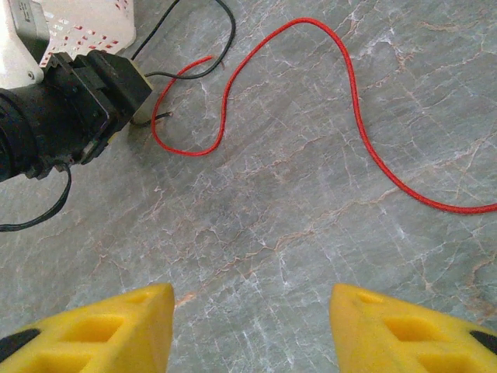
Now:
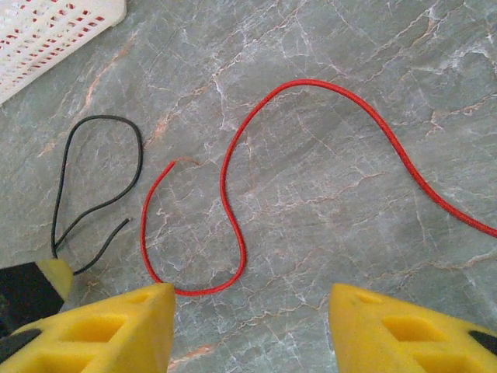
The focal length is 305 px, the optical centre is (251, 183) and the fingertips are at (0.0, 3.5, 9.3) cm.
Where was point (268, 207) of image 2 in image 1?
[238, 175]
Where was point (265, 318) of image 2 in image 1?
[235, 263]
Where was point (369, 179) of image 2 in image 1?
[311, 143]
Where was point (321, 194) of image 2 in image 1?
[277, 159]
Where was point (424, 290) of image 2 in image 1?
[351, 223]
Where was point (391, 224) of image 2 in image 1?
[327, 176]
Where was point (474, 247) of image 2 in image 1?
[385, 185]
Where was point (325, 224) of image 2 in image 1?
[280, 182]
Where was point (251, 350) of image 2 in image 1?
[224, 291]
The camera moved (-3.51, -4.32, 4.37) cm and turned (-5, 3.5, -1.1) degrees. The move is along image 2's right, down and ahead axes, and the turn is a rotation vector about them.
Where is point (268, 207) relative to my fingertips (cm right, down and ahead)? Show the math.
Match in image 1: (238, 175)
Lens distortion: small
With the camera's turn undone = (238, 175) rotated by (5, -3.5, 1.1) degrees = (220, 148)
Disparity in y = 148 − 207 = -59 px
Pixels from centre = 148 − 183 = -35 px
Depth = (focal length × move down − pixels from centre × move ahead) ÷ disparity = (305 × (-4.32) − (-35) × 4.37) ÷ (-59) = (-1317.6 − (-152.95)) ÷ (-59) = -1164.65 ÷ (-59) = 19.7 cm
Right of the camera = (x − centre x) × depth ÷ focal length = (268 − 251) × 19.7 ÷ 305 = 1.1 cm
Down from the camera = (y − centre y) × depth ÷ focal length = (207 − 183) × 19.7 ÷ 305 = 1.6 cm
Offset = (right, down, depth) − fingertips = (1.1, 1.6, 19.7) − (0.0, 3.5, 9.3) = (1.1, -1.9, 10.4) cm
Would the fingertips close on that exact spot? no
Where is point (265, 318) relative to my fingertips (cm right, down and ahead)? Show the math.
Match in image 1: (235, 263)
Lens distortion: small
With the camera's turn undone = (235, 263) rotated by (5, -3.5, 1.1) degrees = (215, 235)
Disparity in y = 235 − 318 = -83 px
Pixels from centre = 235 − 183 = 52 px
Depth = (focal length × move down − pixels from centre × move ahead) ÷ disparity = (305 × (-4.32) − 52 × 4.37) ÷ (-83) = (-1317.6 − 227.24) ÷ (-83) = -1544.84 ÷ (-83) = 18.6 cm
Right of the camera = (x − centre x) × depth ÷ focal length = (265 − 251) × 18.6 ÷ 305 = 0.9 cm
Down from the camera = (y − centre y) × depth ÷ focal length = (318 − 183) × 18.6 ÷ 305 = 8.2 cm
Offset = (right, down, depth) − fingertips = (0.9, 8.2, 18.6) − (0.0, 3.5, 9.3) = (0.9, 4.7, 9.3) cm
Would the fingertips close on that exact spot? no
